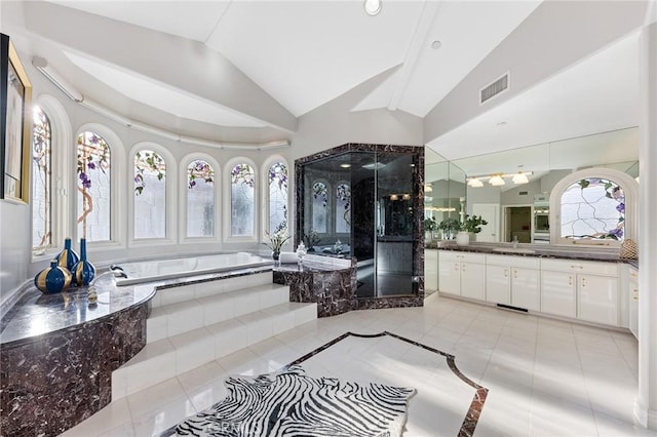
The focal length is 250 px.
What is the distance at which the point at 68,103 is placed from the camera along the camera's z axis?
280 cm

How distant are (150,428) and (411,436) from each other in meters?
1.56

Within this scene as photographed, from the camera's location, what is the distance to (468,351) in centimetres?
244

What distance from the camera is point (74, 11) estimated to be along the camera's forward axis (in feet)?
7.28

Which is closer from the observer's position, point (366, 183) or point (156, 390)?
point (156, 390)

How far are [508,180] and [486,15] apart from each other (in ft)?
8.46

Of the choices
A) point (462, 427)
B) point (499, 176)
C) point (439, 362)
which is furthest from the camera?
point (499, 176)

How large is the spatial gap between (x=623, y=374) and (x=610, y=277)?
132 centimetres

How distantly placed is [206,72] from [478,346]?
14.6ft

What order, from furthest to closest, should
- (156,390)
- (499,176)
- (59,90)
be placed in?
(499,176), (59,90), (156,390)

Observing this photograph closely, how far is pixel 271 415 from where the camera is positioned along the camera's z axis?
1.61 meters

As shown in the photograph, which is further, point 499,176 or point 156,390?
point 499,176

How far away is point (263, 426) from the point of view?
1.53 m

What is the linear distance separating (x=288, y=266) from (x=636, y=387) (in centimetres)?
353

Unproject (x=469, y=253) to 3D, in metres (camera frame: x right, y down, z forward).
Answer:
(2.23, 0.56, 3.94)

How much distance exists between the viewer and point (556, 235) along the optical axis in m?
3.68

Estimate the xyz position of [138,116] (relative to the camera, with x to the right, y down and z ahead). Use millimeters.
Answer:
(-2857, -1532, 3732)

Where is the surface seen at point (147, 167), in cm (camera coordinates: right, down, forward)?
(-291, -82, 399)

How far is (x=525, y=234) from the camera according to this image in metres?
3.92

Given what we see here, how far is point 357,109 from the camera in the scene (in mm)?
3650

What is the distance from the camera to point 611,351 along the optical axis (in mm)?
2449

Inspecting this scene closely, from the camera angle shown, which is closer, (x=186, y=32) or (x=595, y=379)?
(x=595, y=379)

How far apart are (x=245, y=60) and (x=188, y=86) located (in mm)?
933
